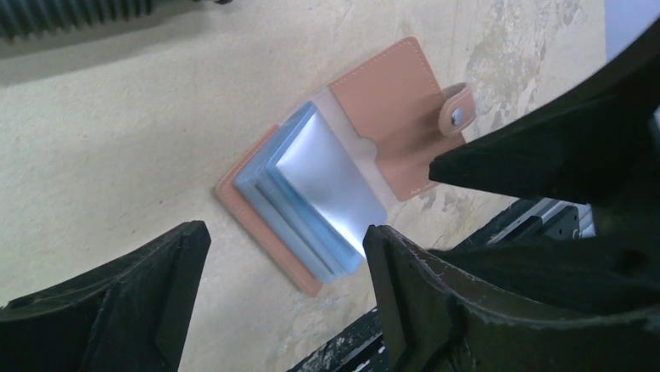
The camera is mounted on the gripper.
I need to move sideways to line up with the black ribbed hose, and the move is 0.093 metres left.
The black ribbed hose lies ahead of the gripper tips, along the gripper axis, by 0.043 metres.
